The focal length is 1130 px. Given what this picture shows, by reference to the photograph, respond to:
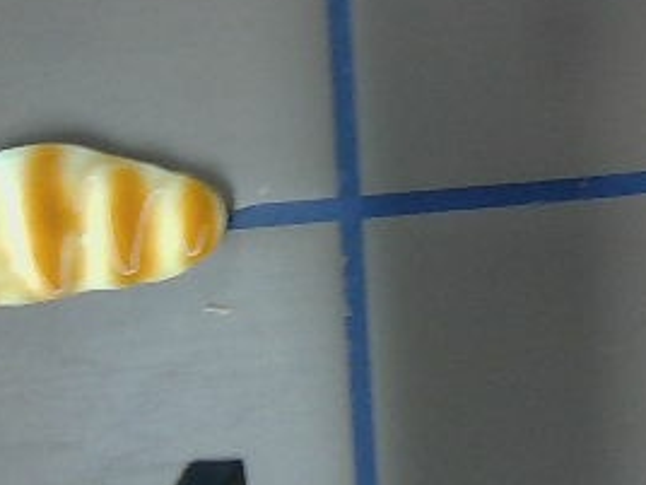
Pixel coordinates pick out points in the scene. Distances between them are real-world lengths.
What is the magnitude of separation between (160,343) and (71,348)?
1.43 inches

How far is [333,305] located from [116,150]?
109 mm

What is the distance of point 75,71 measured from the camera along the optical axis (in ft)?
1.547

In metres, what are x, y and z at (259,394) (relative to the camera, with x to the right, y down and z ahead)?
(-0.027, 0.065, 0.497)

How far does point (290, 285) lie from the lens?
486 millimetres

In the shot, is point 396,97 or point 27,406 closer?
point 396,97

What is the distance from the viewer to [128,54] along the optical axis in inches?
18.46

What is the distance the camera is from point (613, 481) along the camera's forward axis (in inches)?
19.66

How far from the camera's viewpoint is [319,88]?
46.8 cm

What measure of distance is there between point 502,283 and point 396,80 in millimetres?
98

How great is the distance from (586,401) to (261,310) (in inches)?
5.82

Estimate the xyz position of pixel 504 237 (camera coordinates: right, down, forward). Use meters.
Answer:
(0.077, -0.002, 0.478)

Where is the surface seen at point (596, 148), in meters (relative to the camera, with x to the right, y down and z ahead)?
(0.115, -0.040, 0.468)

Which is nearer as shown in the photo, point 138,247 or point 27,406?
point 138,247

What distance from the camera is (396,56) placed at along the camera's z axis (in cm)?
46.4

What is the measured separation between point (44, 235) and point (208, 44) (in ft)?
0.321

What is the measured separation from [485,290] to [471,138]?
66 millimetres

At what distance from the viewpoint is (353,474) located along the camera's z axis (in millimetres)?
503

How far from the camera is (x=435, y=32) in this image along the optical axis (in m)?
0.461

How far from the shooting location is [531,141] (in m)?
0.469
